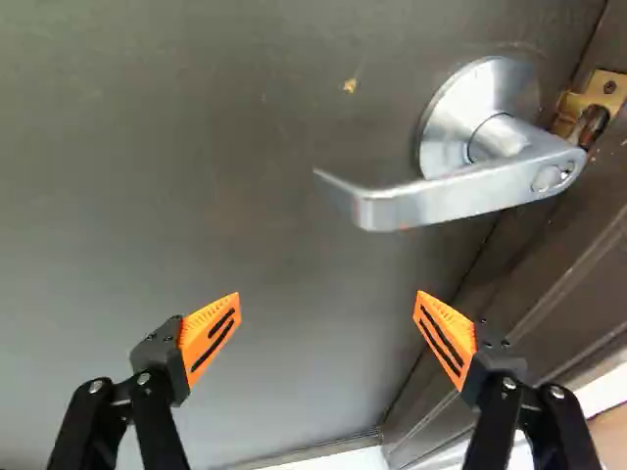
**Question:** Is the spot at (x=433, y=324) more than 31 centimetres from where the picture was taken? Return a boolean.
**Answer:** false

